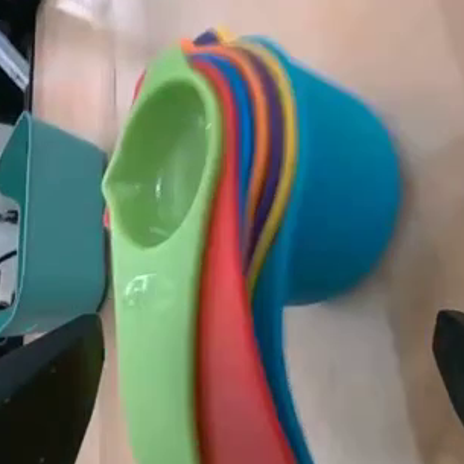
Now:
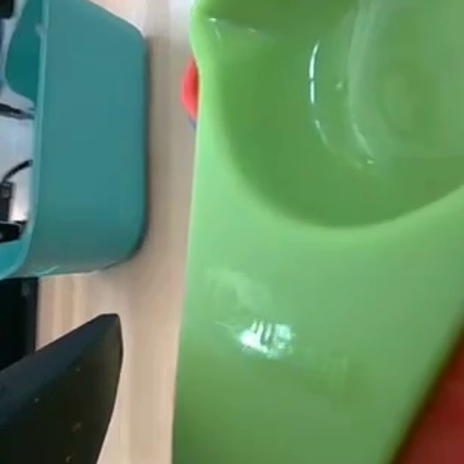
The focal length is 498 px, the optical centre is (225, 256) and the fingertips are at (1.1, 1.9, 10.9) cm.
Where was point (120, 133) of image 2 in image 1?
[86, 220]
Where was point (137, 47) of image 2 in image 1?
[98, 161]
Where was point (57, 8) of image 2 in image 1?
[38, 138]
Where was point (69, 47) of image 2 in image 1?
[48, 163]
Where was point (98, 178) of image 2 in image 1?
[70, 254]
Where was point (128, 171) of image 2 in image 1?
[93, 248]
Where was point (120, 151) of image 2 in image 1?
[87, 234]
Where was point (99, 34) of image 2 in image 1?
[69, 152]
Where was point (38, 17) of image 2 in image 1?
[24, 143]
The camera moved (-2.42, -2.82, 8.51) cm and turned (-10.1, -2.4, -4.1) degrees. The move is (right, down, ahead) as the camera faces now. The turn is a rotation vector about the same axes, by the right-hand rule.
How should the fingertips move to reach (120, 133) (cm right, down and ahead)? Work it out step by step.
In image 1: (86, 220)
Lens distortion: small, but the shift is too small to rely on once the turn is undone
Estimated depth ≈ 24.2 cm
Right of the camera = (x - centre x) · depth / focal length = (120 - 225) · 24.2 / 498 = -5.1 cm
Down from the camera = (y - centre y) · depth / focal length = (133 - 256) · 24.2 / 498 = -6.0 cm
Offset = (right, down, depth) - fingertips = (-5.1, -6.0, 24.2) - (1.1, 1.9, 10.9) = (-6.2, -7.9, 13.3) cm
If I closed now, would that point be between the fingertips? no
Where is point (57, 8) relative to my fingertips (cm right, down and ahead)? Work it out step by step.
In image 1: (38, 138)
Lens distortion: small, but the shift is too small to rely on once the turn is undone
Estimated depth ≈ 22.5 cm
Right of the camera = (x - centre x) · depth / focal length = (57 - 225) · 22.5 / 498 = -7.6 cm
Down from the camera = (y - centre y) · depth / focal length = (8 - 256) · 22.5 / 498 = -11.2 cm
Offset = (right, down, depth) - fingertips = (-7.6, -11.2, 22.5) - (1.1, 1.9, 10.9) = (-8.7, -13.1, 11.6) cm
If I closed now, would that point be between the fingertips? no
